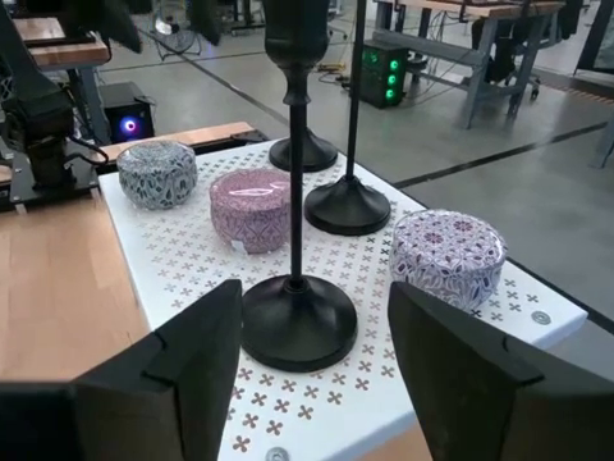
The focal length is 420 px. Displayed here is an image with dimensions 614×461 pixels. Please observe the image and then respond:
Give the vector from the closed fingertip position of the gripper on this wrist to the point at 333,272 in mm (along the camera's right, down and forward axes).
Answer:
(13, 9, 162)

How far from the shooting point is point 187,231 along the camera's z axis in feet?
0.999

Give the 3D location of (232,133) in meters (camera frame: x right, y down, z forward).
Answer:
(-0.157, -0.201, 0.855)

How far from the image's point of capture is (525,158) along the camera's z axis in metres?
2.818

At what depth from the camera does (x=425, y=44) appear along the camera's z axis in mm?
3304

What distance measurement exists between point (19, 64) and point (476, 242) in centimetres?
61.6

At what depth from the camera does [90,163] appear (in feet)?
2.196

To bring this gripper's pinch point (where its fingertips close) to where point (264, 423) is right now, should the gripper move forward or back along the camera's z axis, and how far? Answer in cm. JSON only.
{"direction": "forward", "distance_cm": 6.9}

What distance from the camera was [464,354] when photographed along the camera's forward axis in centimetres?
7.2

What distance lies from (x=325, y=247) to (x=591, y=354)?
5.291 feet

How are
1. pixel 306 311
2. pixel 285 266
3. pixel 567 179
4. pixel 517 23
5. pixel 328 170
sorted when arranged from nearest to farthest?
pixel 306 311 < pixel 285 266 < pixel 328 170 < pixel 567 179 < pixel 517 23

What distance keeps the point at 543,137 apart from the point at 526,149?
285 mm

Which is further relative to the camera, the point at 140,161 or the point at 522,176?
the point at 522,176

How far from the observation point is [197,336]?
72mm

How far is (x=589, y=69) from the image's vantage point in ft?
14.206

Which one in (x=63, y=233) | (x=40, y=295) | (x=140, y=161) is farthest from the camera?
(x=63, y=233)

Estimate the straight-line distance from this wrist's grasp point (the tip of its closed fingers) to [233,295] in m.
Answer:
0.026

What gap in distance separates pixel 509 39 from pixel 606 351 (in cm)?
253.8

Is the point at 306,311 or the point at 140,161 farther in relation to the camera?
the point at 140,161

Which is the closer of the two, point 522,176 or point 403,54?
point 522,176

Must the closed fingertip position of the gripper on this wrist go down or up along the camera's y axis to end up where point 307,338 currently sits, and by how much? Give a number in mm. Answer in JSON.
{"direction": "down", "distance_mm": 36}

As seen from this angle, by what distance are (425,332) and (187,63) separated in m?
5.078

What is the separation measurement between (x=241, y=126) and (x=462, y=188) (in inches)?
73.15

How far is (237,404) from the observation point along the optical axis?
0.186 m

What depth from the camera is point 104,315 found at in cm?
43.3

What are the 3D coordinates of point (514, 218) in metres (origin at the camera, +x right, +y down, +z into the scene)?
(1.073, -0.063, 2.218)

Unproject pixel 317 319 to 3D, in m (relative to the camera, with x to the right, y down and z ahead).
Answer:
(0.005, 0.045, 0.212)
